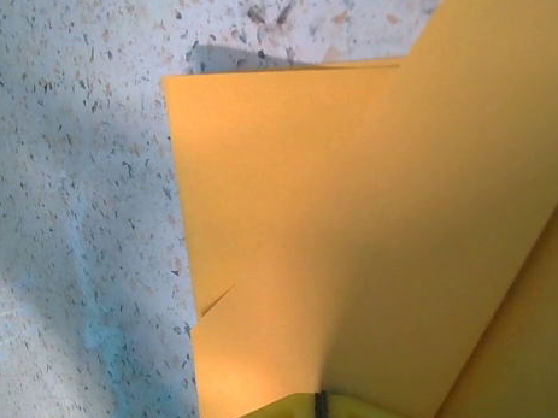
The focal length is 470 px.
Question: pixel (x=500, y=262) or pixel (x=115, y=224) nearer to camera
Answer in a sentence.
Answer: Pixel (x=500, y=262) is nearer.

Question: dist pixel (x=445, y=411) to pixel (x=186, y=30)? A rough figure will do. Tell me briefly.
Answer: approx 9 cm

Question: Give me the depth of pixel (x=222, y=145). A rough figure will do. Answer in a sentence.
Answer: It's roughly 9 cm from the lens.

Question: distance from pixel (x=495, y=254) to pixel (x=222, y=145)? A rough figure will do. Tell me briefly.
Answer: approx 6 cm

Question: What depth would a depth sensor at the camera report for pixel (x=335, y=149)? A rough figure will do. Answer in a sentence.
Answer: It's roughly 7 cm from the lens.

